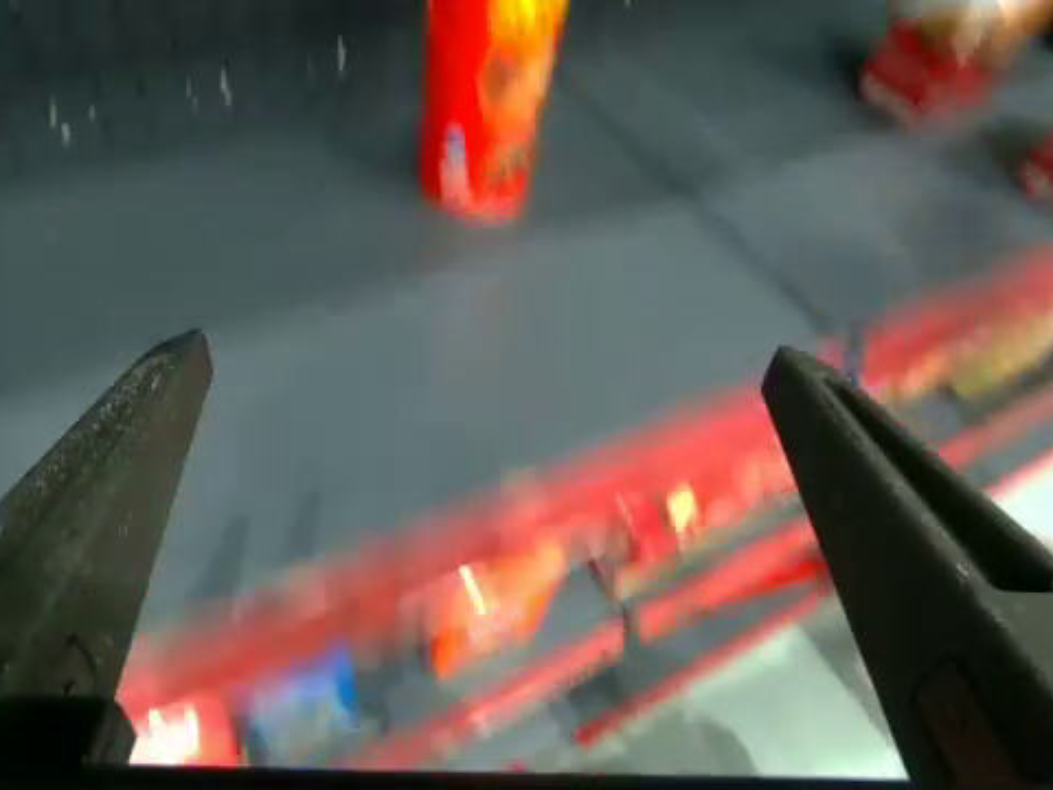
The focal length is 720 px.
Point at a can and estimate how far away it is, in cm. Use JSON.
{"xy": [490, 36], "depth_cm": 33.7}
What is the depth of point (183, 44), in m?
0.39
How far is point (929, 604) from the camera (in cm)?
8.9
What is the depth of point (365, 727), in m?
0.62
